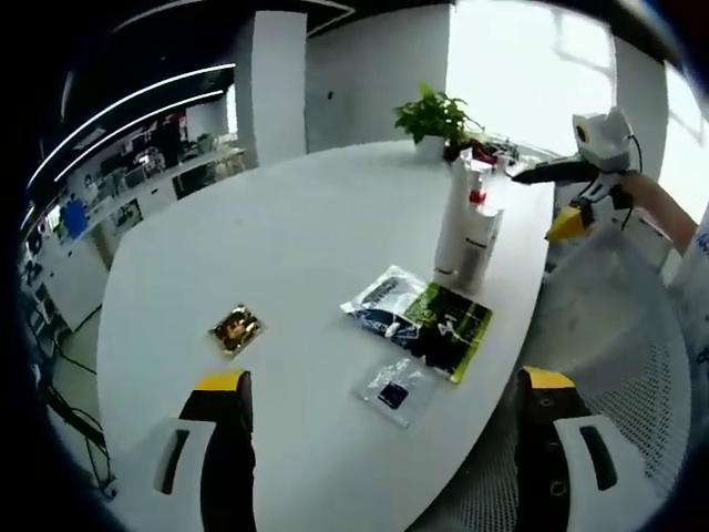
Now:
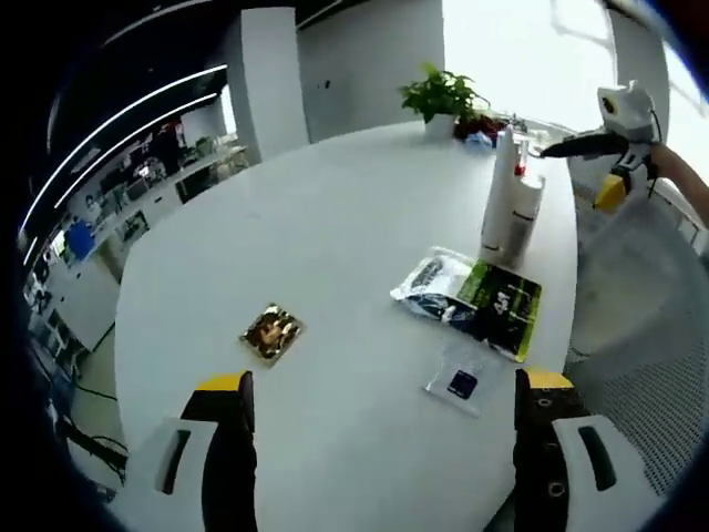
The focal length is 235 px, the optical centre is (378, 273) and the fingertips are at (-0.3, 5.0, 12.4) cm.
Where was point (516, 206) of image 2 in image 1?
[469, 233]
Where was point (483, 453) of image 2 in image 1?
[414, 463]
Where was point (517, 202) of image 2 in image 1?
[470, 229]
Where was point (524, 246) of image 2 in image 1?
[479, 271]
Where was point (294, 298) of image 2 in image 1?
[261, 300]
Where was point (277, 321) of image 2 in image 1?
[242, 320]
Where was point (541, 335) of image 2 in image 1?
[482, 357]
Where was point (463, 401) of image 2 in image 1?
[392, 411]
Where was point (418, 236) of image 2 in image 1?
[380, 255]
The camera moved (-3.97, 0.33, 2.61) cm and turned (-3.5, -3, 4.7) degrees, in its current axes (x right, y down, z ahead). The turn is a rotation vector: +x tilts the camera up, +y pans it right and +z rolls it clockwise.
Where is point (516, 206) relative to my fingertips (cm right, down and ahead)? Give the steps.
In image 1: (469, 233)
Lens distortion: too large to triangulate
Depth ≈ 22.4 cm
Right of the camera ≈ 15.6 cm
Down from the camera ≈ -7.5 cm
Offset = (right, down, depth) - fingertips = (15.6, -7.5, 22.4) - (-0.3, 5.0, 12.4) = (15.9, -12.5, 10.0) cm
Between the fingers? no
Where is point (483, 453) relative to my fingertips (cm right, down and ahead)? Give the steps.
In image 1: (414, 463)
Lens distortion: too large to triangulate
Depth ≈ 13.2 cm
Right of the camera ≈ 8.4 cm
Down from the camera ≈ 14.4 cm
Offset = (right, down, depth) - fingertips = (8.4, 14.4, 13.2) - (-0.3, 5.0, 12.4) = (8.7, 9.4, 0.8) cm
Between the fingers? no
